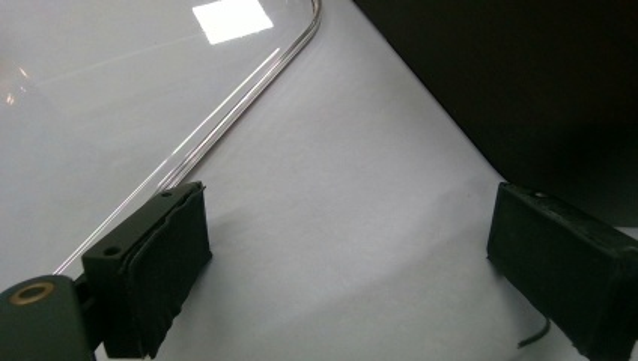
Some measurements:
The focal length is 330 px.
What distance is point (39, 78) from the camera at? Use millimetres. 132 mm
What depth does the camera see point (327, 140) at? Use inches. 4.6 in
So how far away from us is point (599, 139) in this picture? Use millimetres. 75 mm
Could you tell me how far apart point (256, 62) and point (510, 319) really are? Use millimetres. 127 mm
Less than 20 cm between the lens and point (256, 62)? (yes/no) yes
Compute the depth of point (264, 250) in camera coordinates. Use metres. 0.100 m
